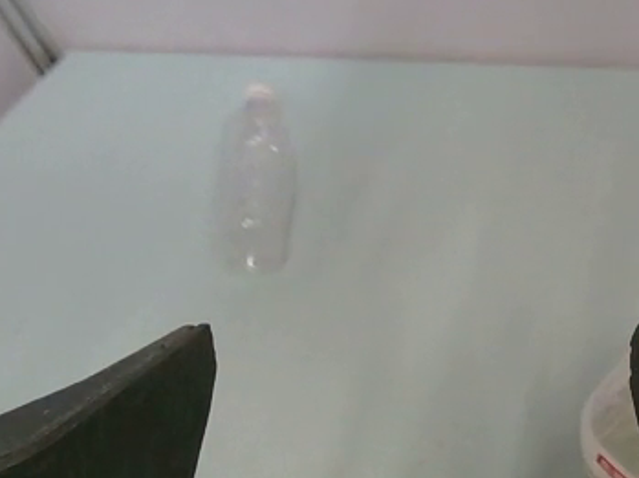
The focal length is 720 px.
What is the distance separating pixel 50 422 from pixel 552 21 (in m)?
0.653

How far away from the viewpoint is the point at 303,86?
0.768 meters

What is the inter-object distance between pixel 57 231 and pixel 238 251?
20.2cm

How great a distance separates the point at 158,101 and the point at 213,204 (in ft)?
0.682

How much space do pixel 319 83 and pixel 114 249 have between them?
0.877 ft

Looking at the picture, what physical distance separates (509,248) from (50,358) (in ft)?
1.240

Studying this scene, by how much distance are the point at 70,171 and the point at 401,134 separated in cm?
35.1

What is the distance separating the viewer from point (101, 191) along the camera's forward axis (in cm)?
74.3

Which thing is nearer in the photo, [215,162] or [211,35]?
[215,162]

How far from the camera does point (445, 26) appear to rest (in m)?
0.710

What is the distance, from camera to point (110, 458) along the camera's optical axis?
4.24 inches

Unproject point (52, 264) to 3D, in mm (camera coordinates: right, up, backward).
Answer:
(-240, -24, -689)

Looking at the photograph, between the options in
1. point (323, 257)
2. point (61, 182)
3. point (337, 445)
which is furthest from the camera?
point (61, 182)

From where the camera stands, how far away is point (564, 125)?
0.613m

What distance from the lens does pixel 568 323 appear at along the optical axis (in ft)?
1.569

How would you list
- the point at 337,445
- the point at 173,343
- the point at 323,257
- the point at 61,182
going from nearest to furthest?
the point at 173,343 < the point at 337,445 < the point at 323,257 < the point at 61,182

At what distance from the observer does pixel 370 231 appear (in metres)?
0.596

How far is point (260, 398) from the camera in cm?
51.7

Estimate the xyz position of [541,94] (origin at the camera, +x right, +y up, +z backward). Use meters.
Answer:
(0.207, 0.135, -0.651)

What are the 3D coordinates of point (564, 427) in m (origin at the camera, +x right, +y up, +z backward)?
(0.154, -0.119, -0.430)

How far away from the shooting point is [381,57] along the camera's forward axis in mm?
766

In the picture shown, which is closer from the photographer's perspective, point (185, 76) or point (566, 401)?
point (566, 401)

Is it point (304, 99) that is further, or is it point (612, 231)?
point (304, 99)
